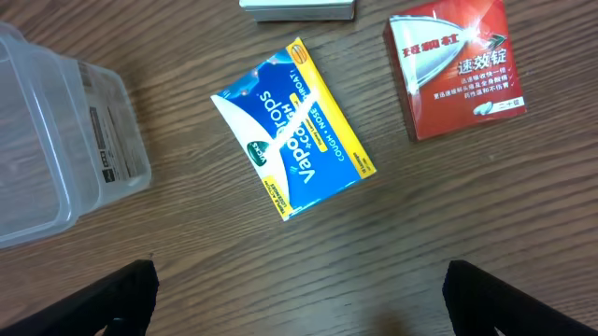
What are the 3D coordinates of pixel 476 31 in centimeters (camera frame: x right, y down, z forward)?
(11.7, -8.9, 19.6)

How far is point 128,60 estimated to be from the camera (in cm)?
27.2

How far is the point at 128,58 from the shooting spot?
27.2cm

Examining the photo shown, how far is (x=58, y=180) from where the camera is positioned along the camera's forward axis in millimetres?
180

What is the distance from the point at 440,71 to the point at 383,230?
0.130 m

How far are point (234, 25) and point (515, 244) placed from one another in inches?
11.32

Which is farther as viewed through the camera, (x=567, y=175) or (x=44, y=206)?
(x=44, y=206)

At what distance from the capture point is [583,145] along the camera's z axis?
0.221 m

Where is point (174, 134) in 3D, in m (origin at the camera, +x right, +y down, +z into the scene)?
(-0.110, -0.029, 0.274)

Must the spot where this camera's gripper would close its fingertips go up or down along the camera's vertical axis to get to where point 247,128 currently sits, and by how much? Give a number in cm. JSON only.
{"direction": "up", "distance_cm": 6.4}

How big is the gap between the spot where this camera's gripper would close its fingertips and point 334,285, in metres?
0.189

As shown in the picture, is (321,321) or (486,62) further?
(321,321)

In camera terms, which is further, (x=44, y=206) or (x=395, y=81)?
(x=44, y=206)

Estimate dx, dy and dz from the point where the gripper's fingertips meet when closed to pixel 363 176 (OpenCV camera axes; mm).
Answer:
(49, -27, 129)

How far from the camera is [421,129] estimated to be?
211mm

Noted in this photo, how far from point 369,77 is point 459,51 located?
64 millimetres

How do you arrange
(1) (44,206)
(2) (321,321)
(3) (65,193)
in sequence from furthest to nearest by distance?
1. (1) (44,206)
2. (2) (321,321)
3. (3) (65,193)

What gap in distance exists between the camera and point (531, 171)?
22.9 cm

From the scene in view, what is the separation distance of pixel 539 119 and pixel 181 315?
35.5 cm

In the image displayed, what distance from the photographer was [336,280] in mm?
266

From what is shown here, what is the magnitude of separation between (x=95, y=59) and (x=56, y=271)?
0.224 metres

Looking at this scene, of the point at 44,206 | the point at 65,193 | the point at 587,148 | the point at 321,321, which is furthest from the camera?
the point at 44,206

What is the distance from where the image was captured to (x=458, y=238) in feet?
0.802

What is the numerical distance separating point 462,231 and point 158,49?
0.300m

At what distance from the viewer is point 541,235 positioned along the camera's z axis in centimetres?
23.4

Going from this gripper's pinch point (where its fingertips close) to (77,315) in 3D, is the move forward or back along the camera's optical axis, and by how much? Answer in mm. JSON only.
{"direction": "back", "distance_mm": 31}

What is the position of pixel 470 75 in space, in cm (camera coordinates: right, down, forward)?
(11.6, -6.1, 20.1)
